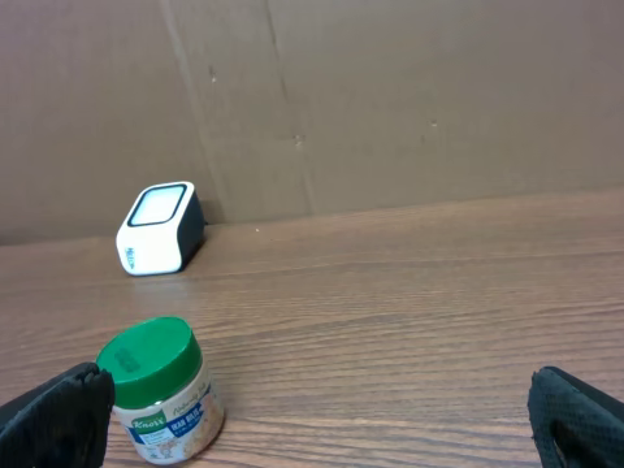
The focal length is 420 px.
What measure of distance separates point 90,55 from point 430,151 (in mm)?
514

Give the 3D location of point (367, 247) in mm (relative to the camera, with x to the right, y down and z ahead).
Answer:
(71, 17, 533)

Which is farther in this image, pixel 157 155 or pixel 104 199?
pixel 104 199

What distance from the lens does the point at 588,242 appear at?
44.6 centimetres

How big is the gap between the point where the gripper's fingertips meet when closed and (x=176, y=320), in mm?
246

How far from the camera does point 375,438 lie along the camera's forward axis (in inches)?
11.36

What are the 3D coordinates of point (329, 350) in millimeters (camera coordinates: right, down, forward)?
(16, 104, 378)

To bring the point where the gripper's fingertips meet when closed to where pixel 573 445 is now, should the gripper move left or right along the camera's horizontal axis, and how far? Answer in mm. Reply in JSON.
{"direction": "right", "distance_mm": 47}

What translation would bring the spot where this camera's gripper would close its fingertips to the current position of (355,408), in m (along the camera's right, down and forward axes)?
(0.029, 0.096, 0.220)

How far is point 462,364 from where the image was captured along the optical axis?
1.083 feet

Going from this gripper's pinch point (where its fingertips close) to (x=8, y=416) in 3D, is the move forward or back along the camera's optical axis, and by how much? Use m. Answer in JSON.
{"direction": "back", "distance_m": 0.024}

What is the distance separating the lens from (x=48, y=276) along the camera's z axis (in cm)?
65.1

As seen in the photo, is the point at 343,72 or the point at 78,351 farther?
the point at 343,72

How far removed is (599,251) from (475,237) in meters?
0.13

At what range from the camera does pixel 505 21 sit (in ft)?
1.62

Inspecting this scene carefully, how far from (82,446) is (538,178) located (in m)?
0.62

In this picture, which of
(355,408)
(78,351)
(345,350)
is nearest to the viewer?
(355,408)

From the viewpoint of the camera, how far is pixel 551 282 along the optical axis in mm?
398

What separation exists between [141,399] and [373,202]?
44.5 centimetres

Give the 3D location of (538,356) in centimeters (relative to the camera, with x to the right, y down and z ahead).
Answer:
(17.7, 9.6, 32.1)

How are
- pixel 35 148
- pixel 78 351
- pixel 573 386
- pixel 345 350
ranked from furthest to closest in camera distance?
pixel 35 148 → pixel 78 351 → pixel 345 350 → pixel 573 386

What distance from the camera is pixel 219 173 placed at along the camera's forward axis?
2.195ft

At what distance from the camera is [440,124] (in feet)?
1.85

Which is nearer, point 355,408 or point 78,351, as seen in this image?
point 355,408

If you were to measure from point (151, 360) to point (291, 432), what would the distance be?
0.11m

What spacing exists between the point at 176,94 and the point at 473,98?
41.9cm

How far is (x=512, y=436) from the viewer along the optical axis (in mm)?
268
